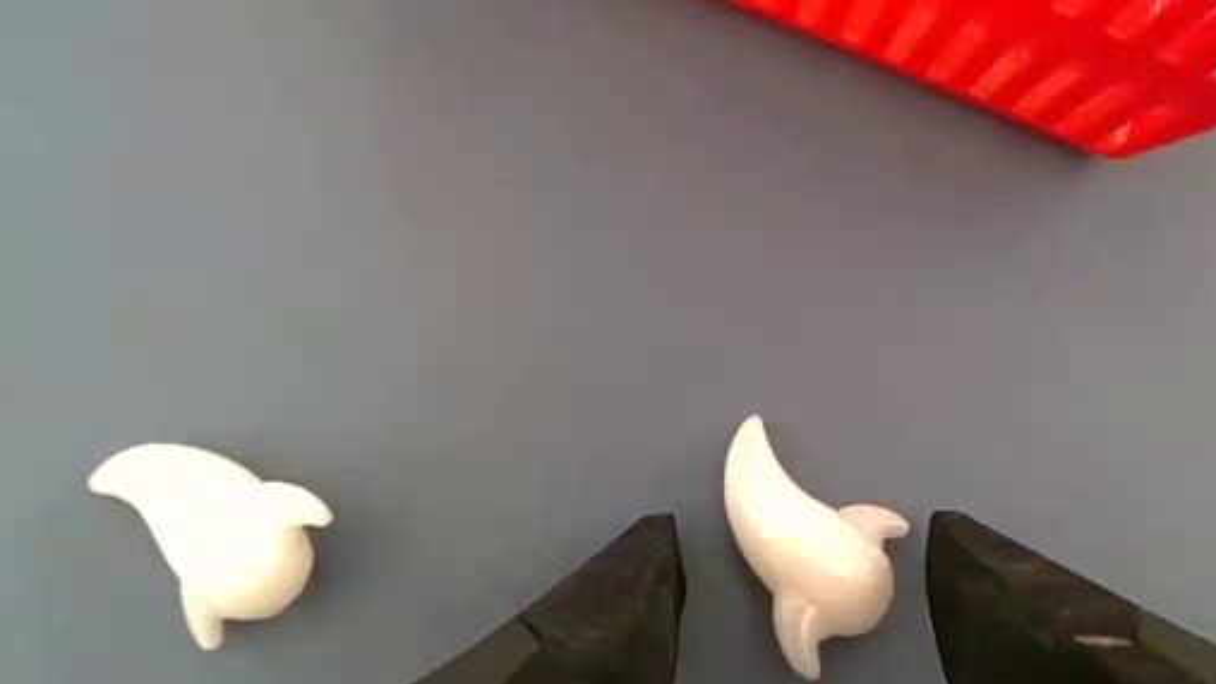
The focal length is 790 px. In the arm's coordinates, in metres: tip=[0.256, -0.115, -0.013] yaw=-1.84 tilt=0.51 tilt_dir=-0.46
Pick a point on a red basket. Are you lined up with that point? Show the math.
Red basket: pixel (1121, 73)
Spot straight below the gripper: (796, 566)
Error right in the picture ≈ 0.038 m
Error up in the picture ≈ 0.062 m
Picture right, in the arm's axes = (cos(yaw), sin(yaw)) = (cos(-1.84), sin(-1.84)) = (-0.266, -0.964)
Picture up, in the arm's axes = (-sin(yaw), cos(yaw)) = (0.964, -0.266)
Move = error right · picture right + error up · picture up = 0.038 · (-0.266, -0.964) + 0.062 · (0.964, -0.266) = (0.050, -0.053) m
Target = tip + move = (0.256, -0.115) + (0.050, -0.053) = (0.306, -0.168) m
Distance to move = √(0.050² + (-0.053)²) = 0.073 m
Lined up (within 0.02 m)? 0.073 ≥ 0.02, so no
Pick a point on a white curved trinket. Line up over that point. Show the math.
White curved trinket: pixel (226, 517)
Spot straight below the gripper: (796, 566)
Error right in the picture ≈ -0.071 m
Error up in the picture ≈ 0.006 m
Picture right, in the arm's axes = (cos(yaw), sin(yaw)) = (cos(-1.84), sin(-1.84)) = (-0.266, -0.964)
Picture up, in the arm's axes = (-sin(yaw), cos(yaw)) = (0.964, -0.266)
Move = error right · picture right + error up · picture up = -0.071 · (-0.266, -0.964) + 0.006 · (0.964, -0.266) = (0.025, 0.067) m
Target = tip + move = (0.256, -0.115) + (0.025, 0.067) = (0.281, -0.048) m
Distance to move = √(0.025² + 0.067²) = 0.072 m
Lined up before moving (within 0.02 m)? 0.072 ≥ 0.02, so no
